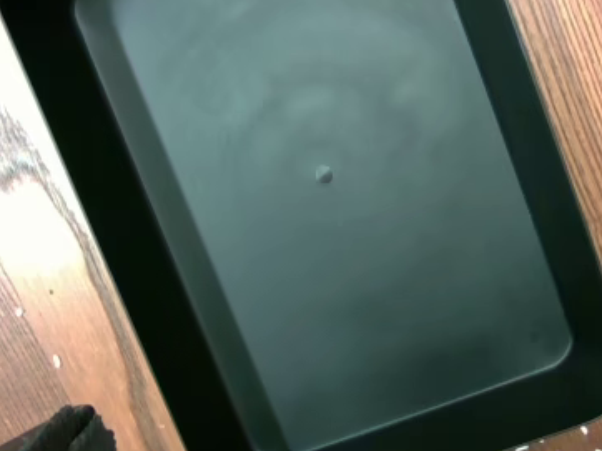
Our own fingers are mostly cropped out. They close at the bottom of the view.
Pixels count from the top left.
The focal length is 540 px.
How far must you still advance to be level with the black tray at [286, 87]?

~18.8 cm.

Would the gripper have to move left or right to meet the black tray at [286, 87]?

Left.

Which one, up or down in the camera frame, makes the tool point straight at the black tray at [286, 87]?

Up.

